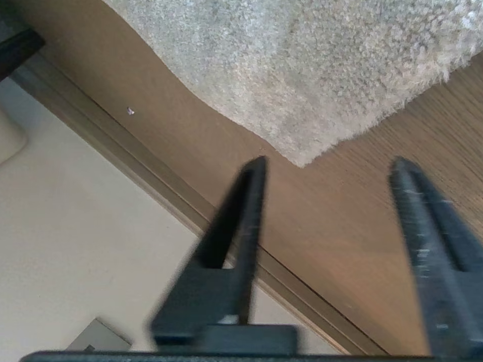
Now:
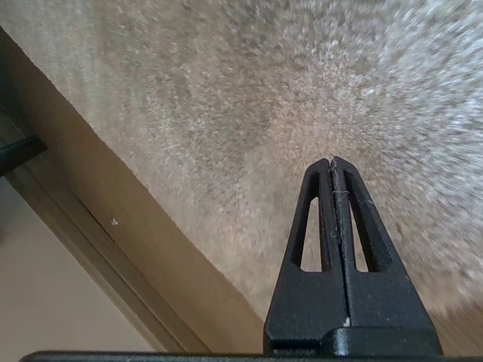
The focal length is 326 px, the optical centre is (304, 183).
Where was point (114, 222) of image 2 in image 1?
[131, 111]
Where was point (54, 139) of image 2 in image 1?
[50, 26]
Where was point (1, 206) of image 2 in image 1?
[17, 107]
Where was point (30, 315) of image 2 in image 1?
[74, 203]
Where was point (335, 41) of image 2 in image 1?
out of view
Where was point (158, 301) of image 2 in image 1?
[185, 187]
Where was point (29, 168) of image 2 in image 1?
[32, 68]
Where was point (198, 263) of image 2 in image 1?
[220, 129]
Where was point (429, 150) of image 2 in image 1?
out of view
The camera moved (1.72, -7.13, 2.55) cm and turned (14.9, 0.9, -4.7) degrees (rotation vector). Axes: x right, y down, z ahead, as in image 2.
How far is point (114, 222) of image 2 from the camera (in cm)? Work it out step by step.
Match in image 1: (131, 111)
Lens distortion: small
Without the rotation = (131, 111) rotated by (-14.9, -0.9, 4.7) degrees = (132, 183)
Parallax in y = 183 − 222 = -39 px
Pixels from centre = 183 − 183 = 0 px
Depth = (focal length × move down − pixels from centre × move ahead) / parallax = (326 × (-7.13) − 0 × 2.55) / (-39) = (-2324.38 − 0) / (-39) = -2324.38 / (-39) = 59.6 cm
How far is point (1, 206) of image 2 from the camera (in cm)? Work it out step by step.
Match in image 1: (17, 107)
Lens distortion: small
Without the rotation = (17, 107) rotated by (-14.9, -0.9, 4.7) degrees = (22, 170)
Parallax in y = 170 − 206 = -36 px
Pixels from centre = 170 − 183 = -13 px
Depth = (focal length × move down − pixels from centre × move ahead) / parallax = (326 × (-7.13) − (-13) × 2.55) / (-36) = (-2324.38 − (-33.15)) / (-36) = -2291.23 / (-36) = 63.6 cm
